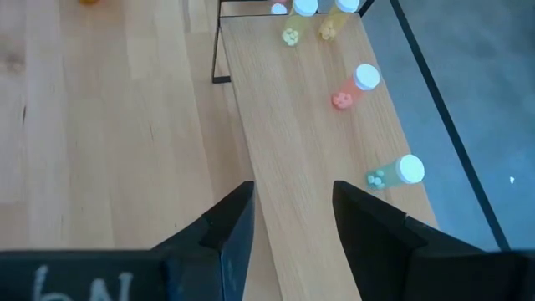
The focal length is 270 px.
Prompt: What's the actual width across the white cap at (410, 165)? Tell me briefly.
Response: roughly 2.7cm

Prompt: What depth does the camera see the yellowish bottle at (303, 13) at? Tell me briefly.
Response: Somewhere near 28.1cm.

